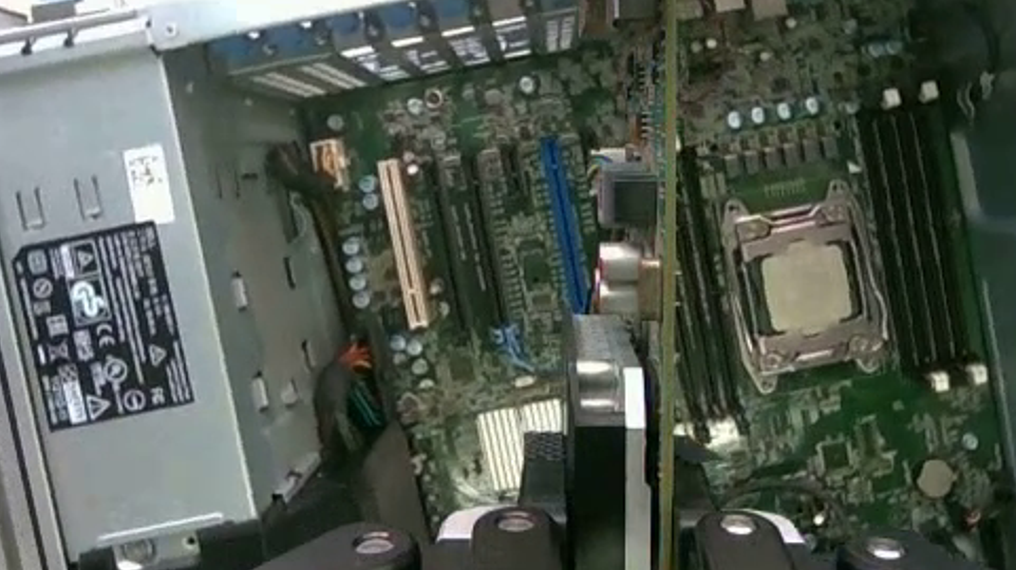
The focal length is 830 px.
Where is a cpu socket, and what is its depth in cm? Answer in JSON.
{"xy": [807, 305], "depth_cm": 42.9}
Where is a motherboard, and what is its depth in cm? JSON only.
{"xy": [835, 381], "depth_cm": 43.7}
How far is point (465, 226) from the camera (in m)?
0.43
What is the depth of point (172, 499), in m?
0.28
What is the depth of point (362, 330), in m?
0.41
